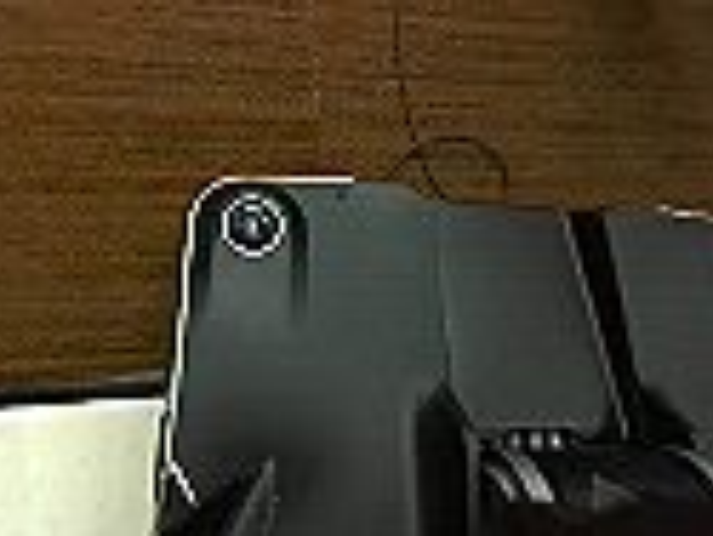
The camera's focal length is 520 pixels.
Tell me the distance from the camera to pixel (550,191). Give it in cm. -> Close to 76.5 centimeters.
From this vantage point, how far off is pixel (59,145) (cm)? -> It's about 61.9 centimeters away.
what's the real distance pixel (116,179) to pixel (59,145)
Give it in cm. -> My estimate is 12.5 centimeters.
